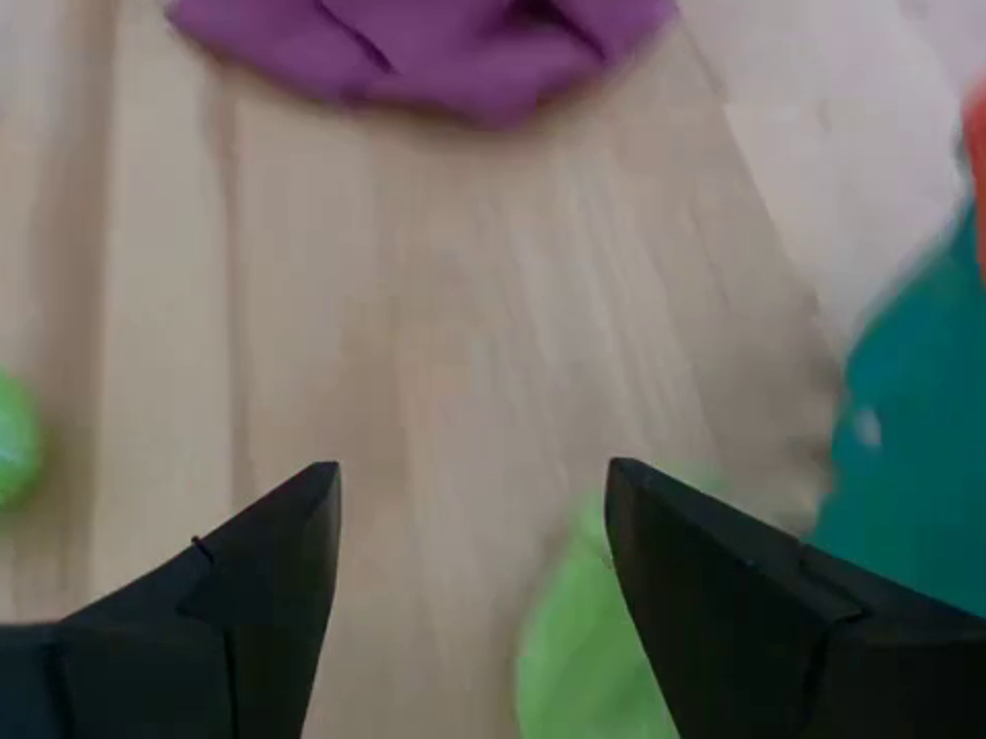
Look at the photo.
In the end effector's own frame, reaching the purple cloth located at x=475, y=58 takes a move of 14 mm to the right, 79 mm up and 172 mm forward.
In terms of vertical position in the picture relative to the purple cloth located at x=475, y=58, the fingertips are further down.
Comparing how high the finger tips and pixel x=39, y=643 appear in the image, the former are higher.
